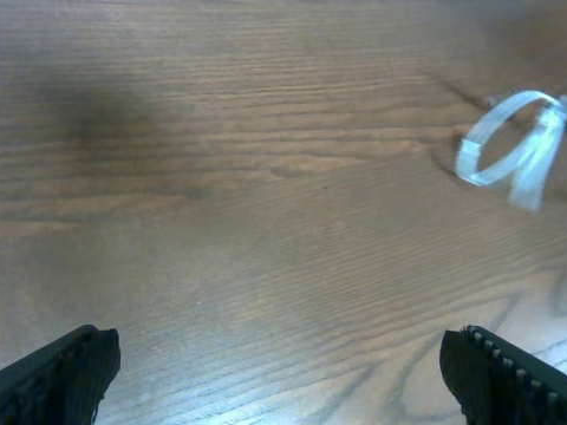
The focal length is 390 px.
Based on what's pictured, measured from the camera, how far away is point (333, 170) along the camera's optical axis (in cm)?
37.2

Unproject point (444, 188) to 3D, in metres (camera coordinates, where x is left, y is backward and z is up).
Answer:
(-0.175, -0.416, 0.026)

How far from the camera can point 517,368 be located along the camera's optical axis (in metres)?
0.072

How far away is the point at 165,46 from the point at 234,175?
134 mm

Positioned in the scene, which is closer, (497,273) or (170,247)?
(170,247)

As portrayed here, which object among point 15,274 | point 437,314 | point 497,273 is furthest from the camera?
point 497,273

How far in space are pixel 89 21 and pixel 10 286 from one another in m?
0.226

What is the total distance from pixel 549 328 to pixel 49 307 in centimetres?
48.4

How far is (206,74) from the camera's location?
0.352 meters

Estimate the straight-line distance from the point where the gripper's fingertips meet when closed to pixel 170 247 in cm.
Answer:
22.5

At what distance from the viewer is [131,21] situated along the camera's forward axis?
1.117 ft

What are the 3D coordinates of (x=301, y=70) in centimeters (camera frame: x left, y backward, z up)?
(-1.9, -39.1, 14.5)

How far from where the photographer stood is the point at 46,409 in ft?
0.239

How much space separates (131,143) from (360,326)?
25.1cm

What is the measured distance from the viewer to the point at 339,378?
322 mm

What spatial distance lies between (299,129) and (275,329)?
0.613ft

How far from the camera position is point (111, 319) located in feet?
0.903

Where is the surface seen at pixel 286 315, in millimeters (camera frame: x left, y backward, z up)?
(-2, -320, -86)

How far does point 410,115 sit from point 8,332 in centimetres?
41.3

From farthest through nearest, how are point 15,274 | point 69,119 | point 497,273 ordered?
point 497,273 → point 69,119 → point 15,274

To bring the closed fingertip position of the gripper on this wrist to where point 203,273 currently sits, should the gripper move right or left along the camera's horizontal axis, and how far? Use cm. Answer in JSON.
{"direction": "left", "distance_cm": 6.2}

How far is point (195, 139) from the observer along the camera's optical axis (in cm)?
33.3

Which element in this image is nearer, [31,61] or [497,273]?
[31,61]

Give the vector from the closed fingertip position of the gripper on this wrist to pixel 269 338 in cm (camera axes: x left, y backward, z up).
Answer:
(1.0, -21.5, -6.8)

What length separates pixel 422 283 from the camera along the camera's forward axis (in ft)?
1.229

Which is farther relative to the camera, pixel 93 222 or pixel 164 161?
pixel 164 161

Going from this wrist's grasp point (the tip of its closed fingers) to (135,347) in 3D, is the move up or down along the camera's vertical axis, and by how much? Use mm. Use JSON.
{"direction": "down", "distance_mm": 64}
